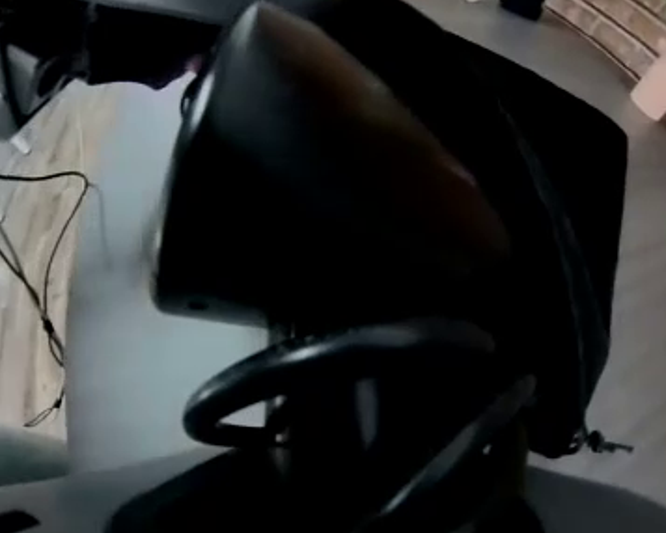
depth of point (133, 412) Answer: 12.4 cm
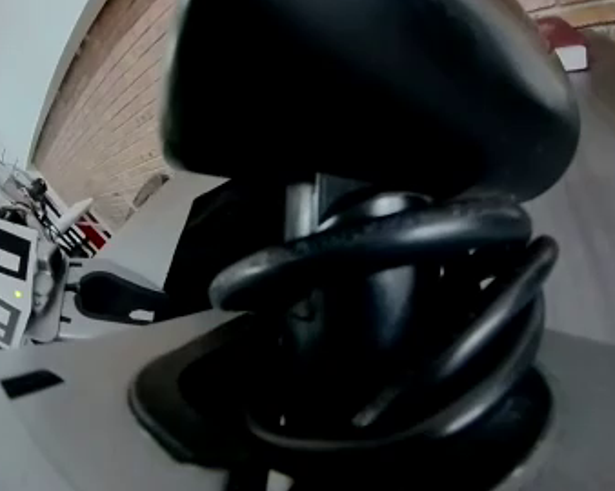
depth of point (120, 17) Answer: 70.7 cm
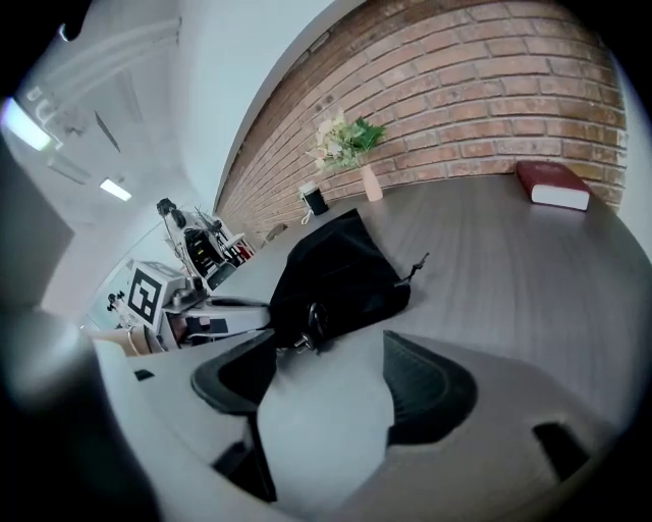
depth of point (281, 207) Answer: 127.5 cm
